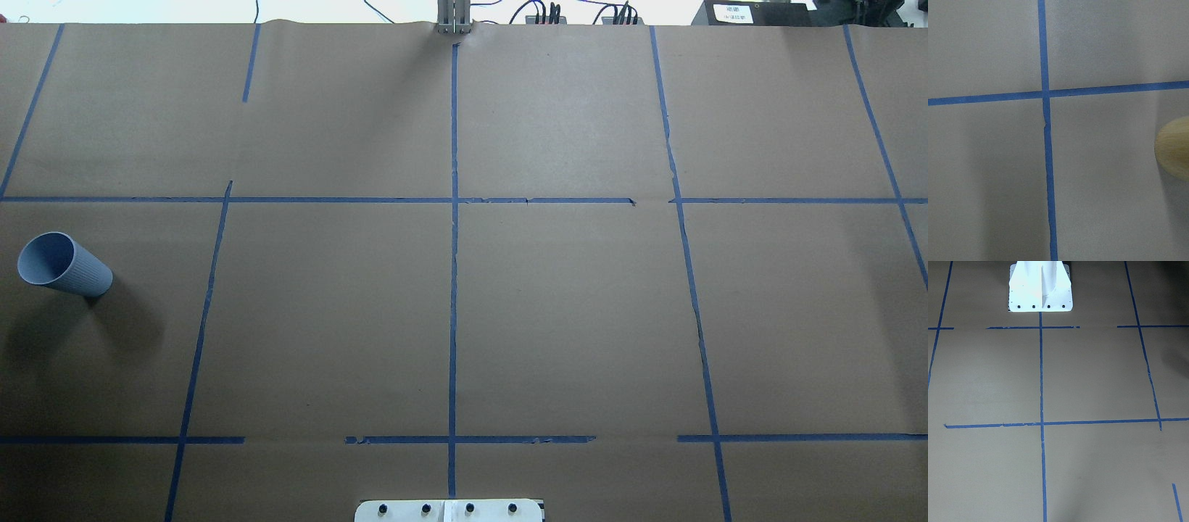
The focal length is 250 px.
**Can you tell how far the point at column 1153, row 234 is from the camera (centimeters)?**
33.8 cm

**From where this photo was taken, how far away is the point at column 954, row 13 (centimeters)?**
36.2 cm

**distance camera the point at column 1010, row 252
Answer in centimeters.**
35.2 cm

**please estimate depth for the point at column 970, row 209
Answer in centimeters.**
35.8 cm

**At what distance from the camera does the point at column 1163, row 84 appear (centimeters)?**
33.8 cm

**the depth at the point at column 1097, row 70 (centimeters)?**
34.5 cm

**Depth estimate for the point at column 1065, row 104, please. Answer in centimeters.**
34.8 cm

